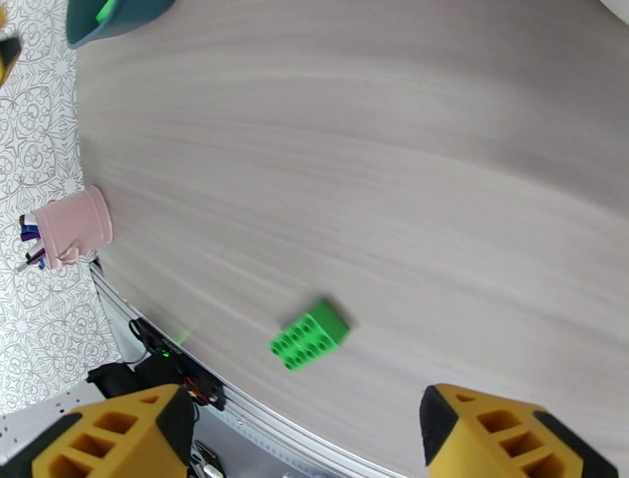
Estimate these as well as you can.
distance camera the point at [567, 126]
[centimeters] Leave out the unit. 10.8
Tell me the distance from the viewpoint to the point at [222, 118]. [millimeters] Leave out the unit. 222
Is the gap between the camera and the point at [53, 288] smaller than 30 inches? Yes
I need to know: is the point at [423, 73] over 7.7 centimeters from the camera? Yes
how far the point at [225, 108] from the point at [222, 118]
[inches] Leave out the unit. 0.3
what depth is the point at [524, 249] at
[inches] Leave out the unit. 5.6
